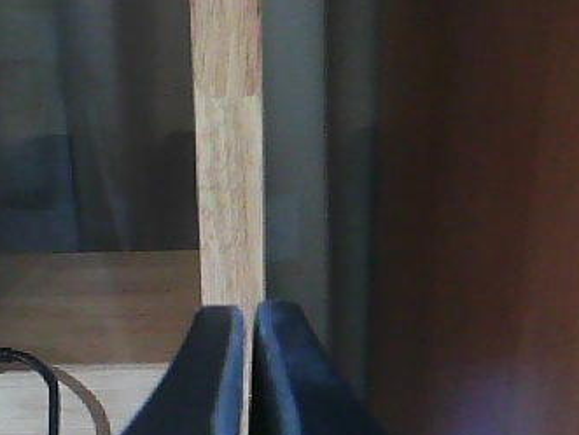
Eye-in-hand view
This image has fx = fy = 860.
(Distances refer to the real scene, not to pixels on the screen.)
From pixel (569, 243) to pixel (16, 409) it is 273 mm.
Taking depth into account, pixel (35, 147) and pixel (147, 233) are 107 mm apart.
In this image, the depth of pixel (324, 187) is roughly 709 mm.
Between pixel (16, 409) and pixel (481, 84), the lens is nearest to pixel (16, 409).
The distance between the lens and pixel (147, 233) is 667 mm.
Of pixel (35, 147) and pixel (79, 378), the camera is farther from pixel (35, 147).
